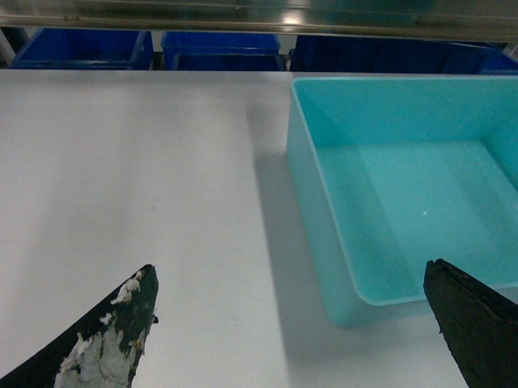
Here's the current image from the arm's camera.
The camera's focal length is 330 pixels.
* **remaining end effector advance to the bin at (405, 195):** 26.6 cm
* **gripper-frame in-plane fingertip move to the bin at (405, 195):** Right 16.0 cm, then down 12.3 cm
